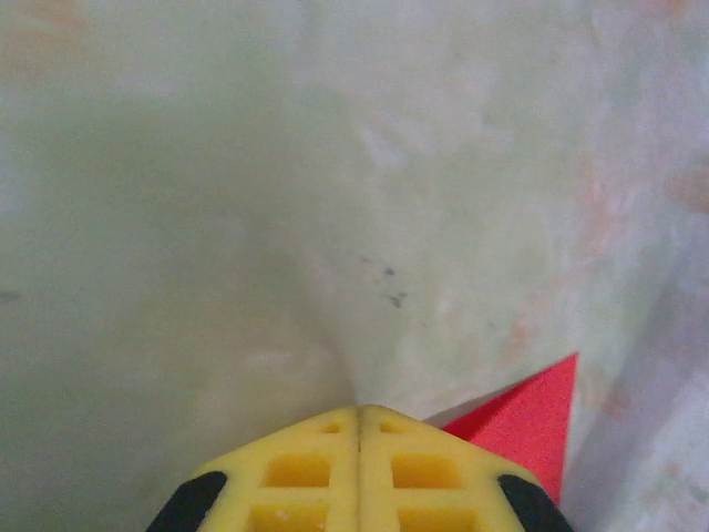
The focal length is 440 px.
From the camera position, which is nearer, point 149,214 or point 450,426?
point 149,214

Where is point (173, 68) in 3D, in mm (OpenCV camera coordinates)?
(-25, -28, 60)

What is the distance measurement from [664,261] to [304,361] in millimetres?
172

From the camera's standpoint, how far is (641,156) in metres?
0.15

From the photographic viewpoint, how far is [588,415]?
0.557ft

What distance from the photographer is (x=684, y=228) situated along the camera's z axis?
187 mm

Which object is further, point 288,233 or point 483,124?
point 483,124

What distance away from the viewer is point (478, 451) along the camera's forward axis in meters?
0.07

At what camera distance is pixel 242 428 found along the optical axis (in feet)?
0.26

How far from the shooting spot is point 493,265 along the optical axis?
11.3 centimetres

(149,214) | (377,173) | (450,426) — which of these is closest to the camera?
(149,214)

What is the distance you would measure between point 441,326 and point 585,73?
0.08 meters

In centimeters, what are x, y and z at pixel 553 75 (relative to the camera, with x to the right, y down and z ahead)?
(5.1, -4.8, 11.0)

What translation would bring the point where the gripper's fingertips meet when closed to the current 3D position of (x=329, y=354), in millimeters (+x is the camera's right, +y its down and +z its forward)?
(-6, -12, -8)

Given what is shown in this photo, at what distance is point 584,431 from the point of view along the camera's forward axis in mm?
171

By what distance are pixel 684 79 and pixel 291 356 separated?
0.17m

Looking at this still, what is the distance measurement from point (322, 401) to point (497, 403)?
62 millimetres

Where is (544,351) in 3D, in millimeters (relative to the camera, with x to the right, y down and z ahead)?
(61, 28, 138)

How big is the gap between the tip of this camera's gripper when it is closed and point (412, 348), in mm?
17

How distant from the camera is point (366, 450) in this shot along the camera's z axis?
0.07 meters

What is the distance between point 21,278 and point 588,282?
0.15 metres

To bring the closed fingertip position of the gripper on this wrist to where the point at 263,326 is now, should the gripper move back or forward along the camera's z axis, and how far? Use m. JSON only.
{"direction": "back", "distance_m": 0.018}

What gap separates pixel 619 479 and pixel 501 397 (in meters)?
0.13

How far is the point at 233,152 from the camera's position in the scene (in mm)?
68

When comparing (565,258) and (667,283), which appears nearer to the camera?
(565,258)

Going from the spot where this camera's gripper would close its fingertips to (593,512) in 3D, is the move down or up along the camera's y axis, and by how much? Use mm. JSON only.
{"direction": "down", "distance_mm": 83}

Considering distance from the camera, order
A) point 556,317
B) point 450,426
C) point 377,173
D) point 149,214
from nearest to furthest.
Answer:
point 149,214 → point 377,173 → point 450,426 → point 556,317
